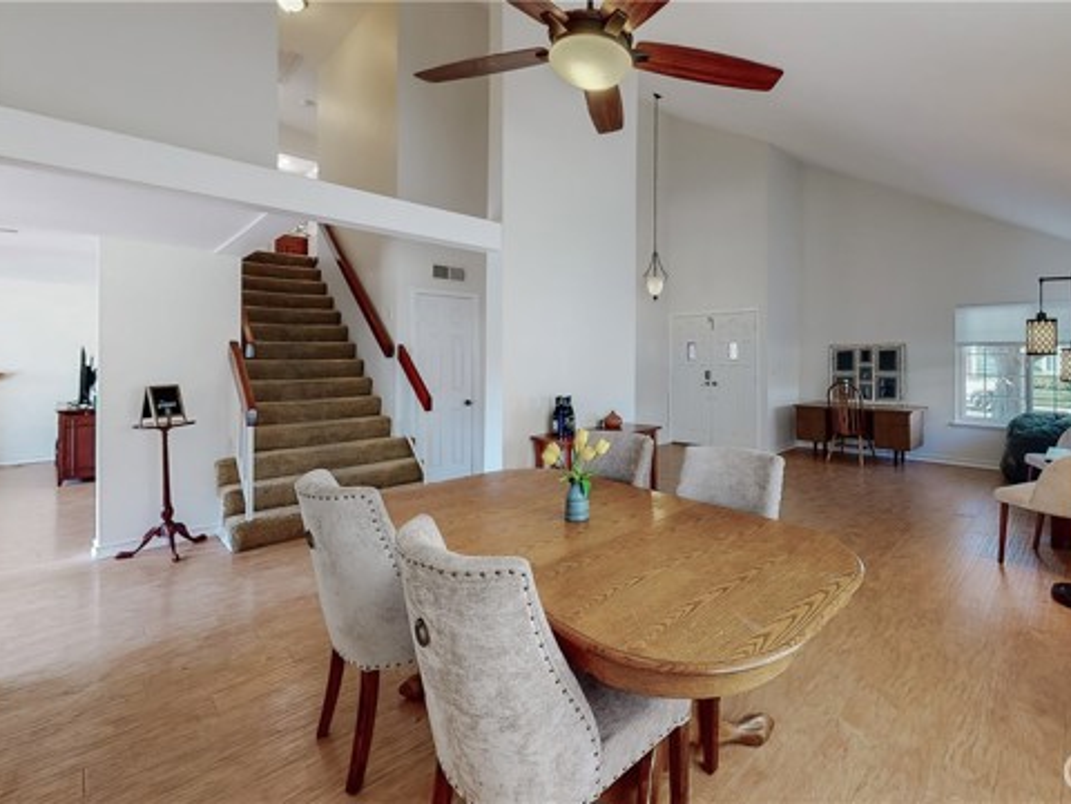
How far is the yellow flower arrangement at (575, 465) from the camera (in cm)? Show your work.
Endpoints: (542, 449), (592, 474)
Actual span ~ 19.8 cm
Apparent span = sqrt((592 - 542)**2 + (474 - 449)**2) = 56 px
Focal length ~ 560 px
Distance = focal length * actual span / apparent span = 560 * 19.8 / 56 = 198.0 cm
